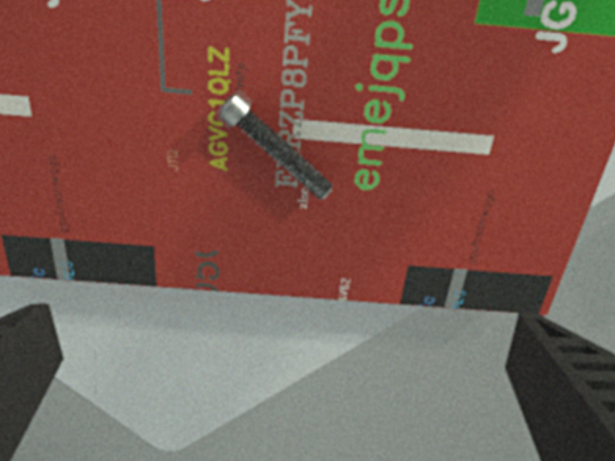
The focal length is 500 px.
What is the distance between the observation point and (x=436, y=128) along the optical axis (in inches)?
6.87

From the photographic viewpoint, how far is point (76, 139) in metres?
0.176

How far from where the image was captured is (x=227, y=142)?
0.581 ft

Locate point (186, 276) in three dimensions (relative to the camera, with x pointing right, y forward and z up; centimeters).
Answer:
(-5.0, 20.5, -1.9)

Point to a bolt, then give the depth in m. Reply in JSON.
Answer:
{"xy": [272, 143], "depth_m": 0.168}

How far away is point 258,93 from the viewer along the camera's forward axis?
0.169 metres

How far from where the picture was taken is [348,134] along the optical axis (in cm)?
17.6

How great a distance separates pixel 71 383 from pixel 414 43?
0.239m

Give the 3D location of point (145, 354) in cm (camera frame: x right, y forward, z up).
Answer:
(-8.3, 25.8, -6.4)

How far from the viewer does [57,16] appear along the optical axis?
0.157m

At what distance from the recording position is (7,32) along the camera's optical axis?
0.159m

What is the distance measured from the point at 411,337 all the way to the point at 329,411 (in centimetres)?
6.7

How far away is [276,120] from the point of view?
173 millimetres
